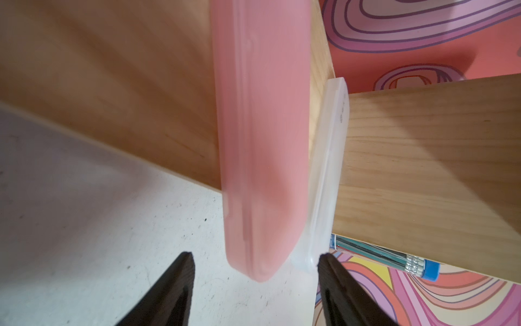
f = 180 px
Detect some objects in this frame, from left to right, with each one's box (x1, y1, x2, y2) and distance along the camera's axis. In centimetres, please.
1. wooden board: [0, 0, 334, 189]; 5.5 cm
2. wooden board: [333, 74, 521, 283]; 20.1 cm

